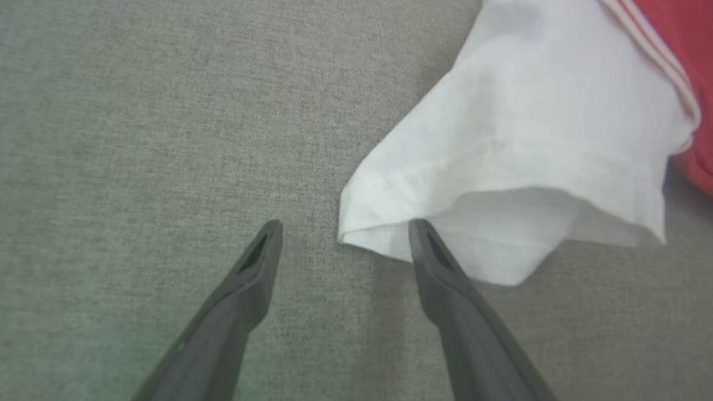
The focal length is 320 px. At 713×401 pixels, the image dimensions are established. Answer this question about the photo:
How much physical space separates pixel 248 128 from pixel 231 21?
6.1 centimetres

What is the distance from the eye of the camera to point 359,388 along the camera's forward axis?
9.5 centimetres

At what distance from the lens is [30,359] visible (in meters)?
0.073

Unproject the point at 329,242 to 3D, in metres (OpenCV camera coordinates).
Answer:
(-0.009, 0.015, 0.109)

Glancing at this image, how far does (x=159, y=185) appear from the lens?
0.327 ft

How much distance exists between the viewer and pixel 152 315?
85 millimetres

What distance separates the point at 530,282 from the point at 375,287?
66 millimetres

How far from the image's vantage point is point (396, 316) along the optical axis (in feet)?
0.351

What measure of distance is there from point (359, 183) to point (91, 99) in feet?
0.328

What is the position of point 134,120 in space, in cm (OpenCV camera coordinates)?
(-7.8, -2.8, 10.7)

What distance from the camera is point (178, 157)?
10.5 cm

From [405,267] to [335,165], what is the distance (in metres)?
0.047

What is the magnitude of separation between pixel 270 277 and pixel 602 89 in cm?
11.7

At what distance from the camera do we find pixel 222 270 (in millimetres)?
95

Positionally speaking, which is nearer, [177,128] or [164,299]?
[164,299]

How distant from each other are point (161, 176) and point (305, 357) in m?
0.076

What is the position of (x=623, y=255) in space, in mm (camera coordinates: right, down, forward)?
(125, 26, 145)

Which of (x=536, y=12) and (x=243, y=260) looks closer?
(x=243, y=260)

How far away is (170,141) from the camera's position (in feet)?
0.351

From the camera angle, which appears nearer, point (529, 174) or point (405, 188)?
point (529, 174)

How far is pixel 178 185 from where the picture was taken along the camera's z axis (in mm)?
101
